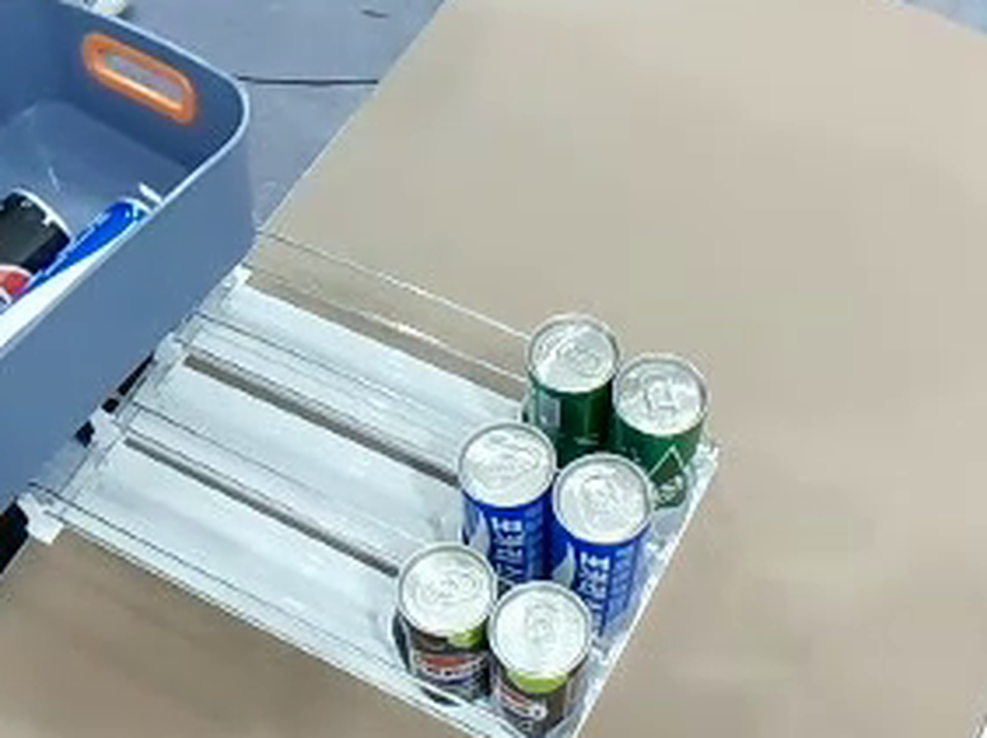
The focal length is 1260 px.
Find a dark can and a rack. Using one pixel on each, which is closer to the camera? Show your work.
Dark can: at (540, 624), depth ≈ 62.3 cm
Rack: at (271, 466), depth ≈ 81.7 cm
Depths: 62.3 < 81.7
Closer to the camera: dark can
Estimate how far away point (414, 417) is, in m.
0.823
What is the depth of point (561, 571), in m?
0.671
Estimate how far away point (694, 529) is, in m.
0.778
